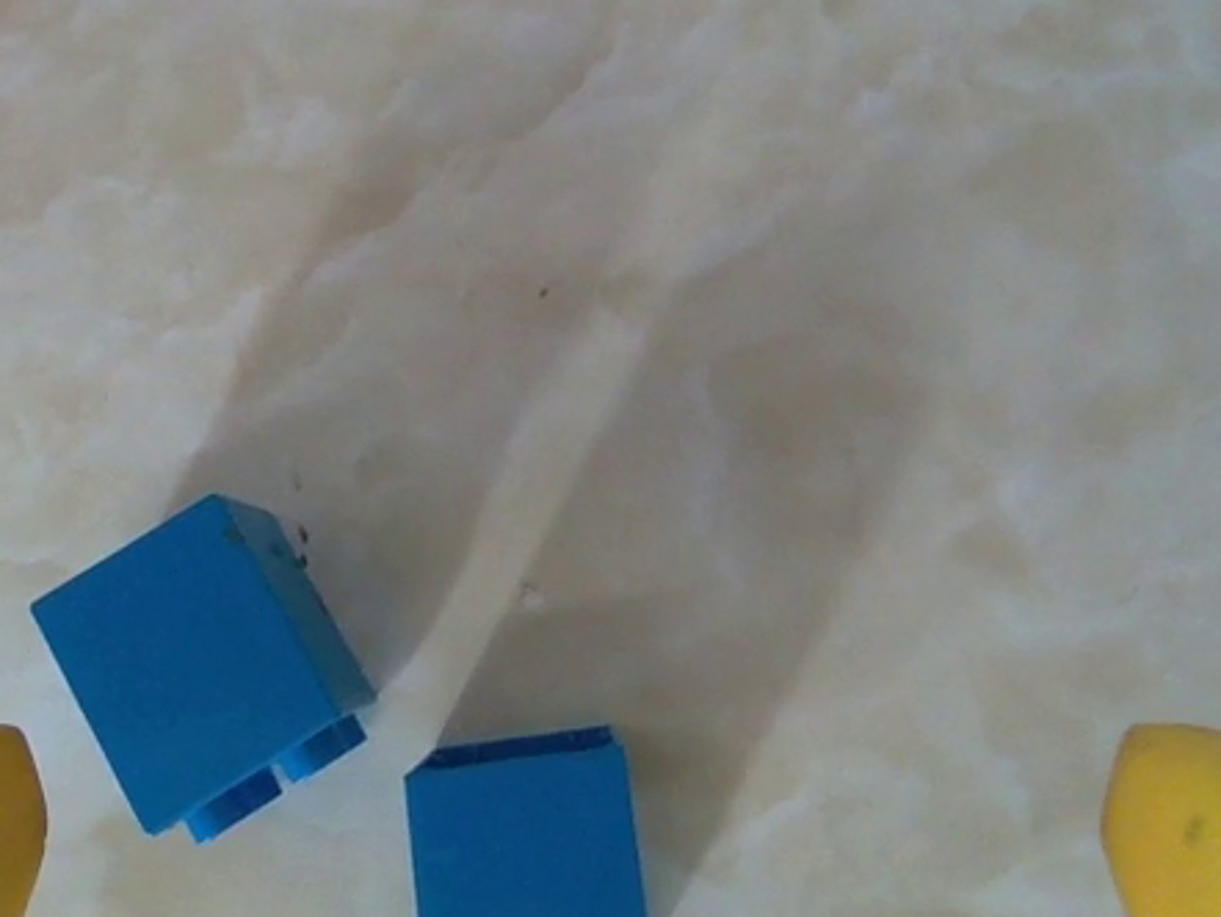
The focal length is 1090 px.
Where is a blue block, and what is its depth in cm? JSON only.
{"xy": [216, 678], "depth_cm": 15.7}
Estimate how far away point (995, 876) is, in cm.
17.9
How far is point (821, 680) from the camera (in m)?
0.19
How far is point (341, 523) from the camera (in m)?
0.19
